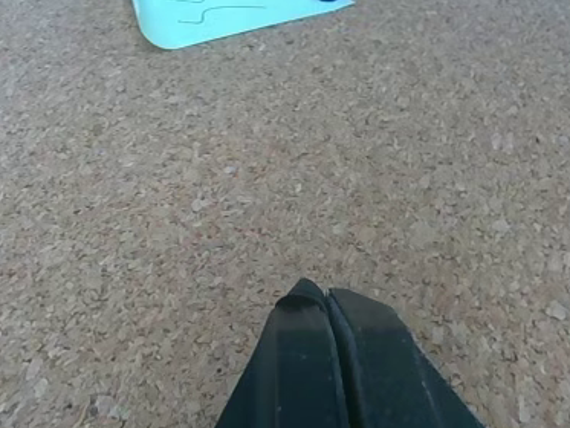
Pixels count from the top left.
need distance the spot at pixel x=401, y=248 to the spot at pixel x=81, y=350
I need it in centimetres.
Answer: 6.3
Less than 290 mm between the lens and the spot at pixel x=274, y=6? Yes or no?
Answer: Yes
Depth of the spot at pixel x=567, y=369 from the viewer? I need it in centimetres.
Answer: 9.9
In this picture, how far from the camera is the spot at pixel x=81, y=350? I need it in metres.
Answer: 0.104
